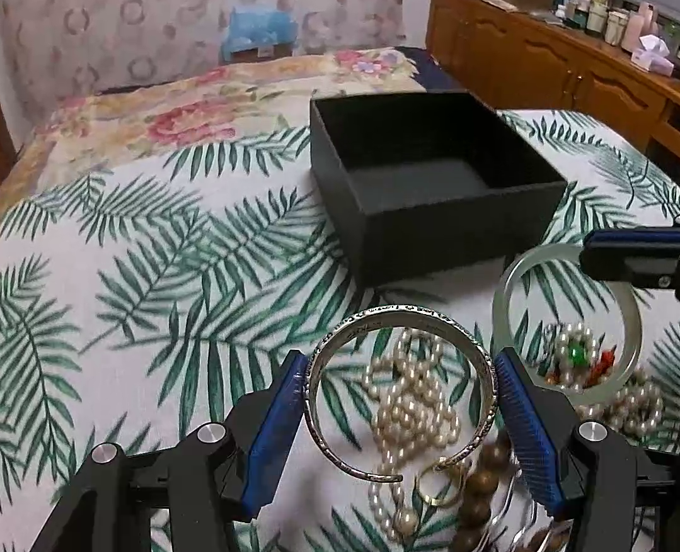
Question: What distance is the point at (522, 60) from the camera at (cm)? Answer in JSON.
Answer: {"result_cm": 134.3}

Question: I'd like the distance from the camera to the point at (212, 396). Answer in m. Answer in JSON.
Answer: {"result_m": 0.173}

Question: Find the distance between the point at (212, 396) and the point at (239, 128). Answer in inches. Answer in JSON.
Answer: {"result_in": 35.4}

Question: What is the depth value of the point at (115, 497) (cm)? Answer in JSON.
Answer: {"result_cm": 5.8}

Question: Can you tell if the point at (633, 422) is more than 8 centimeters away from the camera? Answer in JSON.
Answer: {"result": true}

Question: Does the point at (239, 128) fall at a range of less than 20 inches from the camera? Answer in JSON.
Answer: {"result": false}

